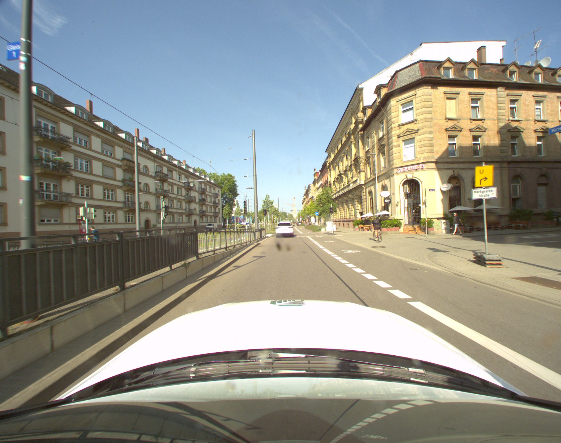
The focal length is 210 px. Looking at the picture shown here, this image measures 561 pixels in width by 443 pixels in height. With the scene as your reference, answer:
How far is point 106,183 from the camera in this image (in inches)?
1149

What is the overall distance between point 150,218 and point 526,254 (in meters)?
45.1

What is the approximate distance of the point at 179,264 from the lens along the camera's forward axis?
5380 mm

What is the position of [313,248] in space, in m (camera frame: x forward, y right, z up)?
(11.52, 1.61, -1.53)

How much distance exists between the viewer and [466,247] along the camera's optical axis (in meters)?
9.90

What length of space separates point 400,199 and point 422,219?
2.58m

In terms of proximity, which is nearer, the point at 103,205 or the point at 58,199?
the point at 58,199

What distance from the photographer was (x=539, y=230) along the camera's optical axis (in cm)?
1668

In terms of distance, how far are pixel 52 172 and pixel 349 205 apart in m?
38.2

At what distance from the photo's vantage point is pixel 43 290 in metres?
2.38

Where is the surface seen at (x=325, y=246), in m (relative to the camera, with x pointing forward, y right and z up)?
(12.36, 2.44, -1.52)

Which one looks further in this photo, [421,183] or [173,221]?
[173,221]

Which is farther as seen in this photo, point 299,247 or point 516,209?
point 516,209

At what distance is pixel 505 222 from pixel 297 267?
22.9m

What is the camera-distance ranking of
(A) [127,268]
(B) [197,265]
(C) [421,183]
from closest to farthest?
(A) [127,268] < (B) [197,265] < (C) [421,183]

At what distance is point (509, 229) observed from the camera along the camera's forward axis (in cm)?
1756

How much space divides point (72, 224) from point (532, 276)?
3632 cm

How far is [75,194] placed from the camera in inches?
987

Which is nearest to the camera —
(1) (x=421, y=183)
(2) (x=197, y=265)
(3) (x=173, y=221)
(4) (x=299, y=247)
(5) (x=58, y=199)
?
(2) (x=197, y=265)

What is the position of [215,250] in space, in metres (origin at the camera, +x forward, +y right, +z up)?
(7.75, -2.56, -1.09)

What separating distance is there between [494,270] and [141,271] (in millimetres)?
8685

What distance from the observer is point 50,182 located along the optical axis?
2264cm

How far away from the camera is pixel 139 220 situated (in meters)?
35.2
